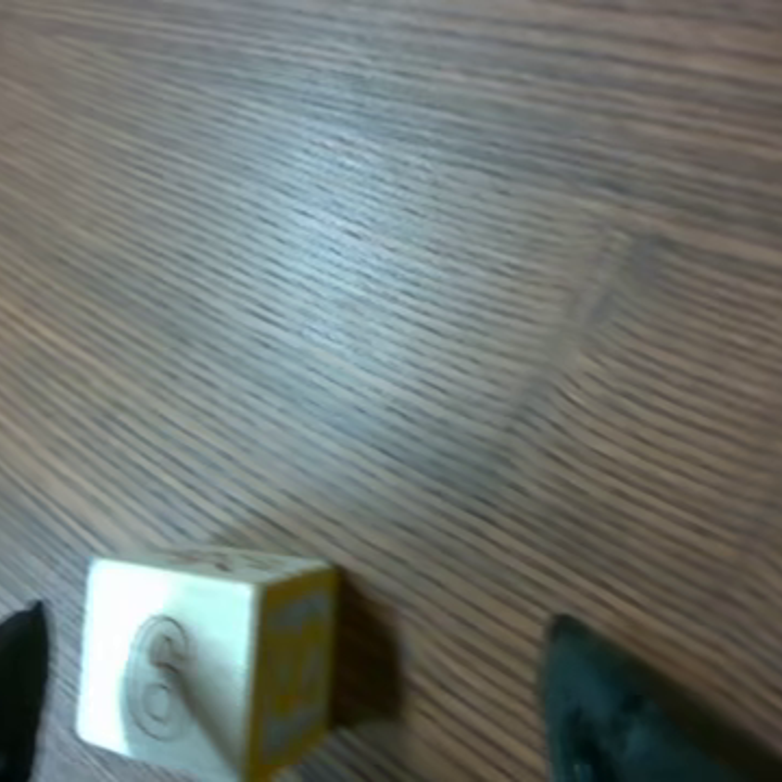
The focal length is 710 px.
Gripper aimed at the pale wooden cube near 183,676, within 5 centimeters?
yes
